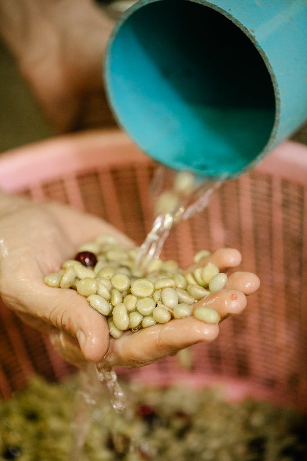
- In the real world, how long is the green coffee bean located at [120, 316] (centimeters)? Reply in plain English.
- I'd say 1.1 cm.
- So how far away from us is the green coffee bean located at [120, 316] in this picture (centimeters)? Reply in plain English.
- The camera is 27.7 cm from the green coffee bean located at [120, 316].
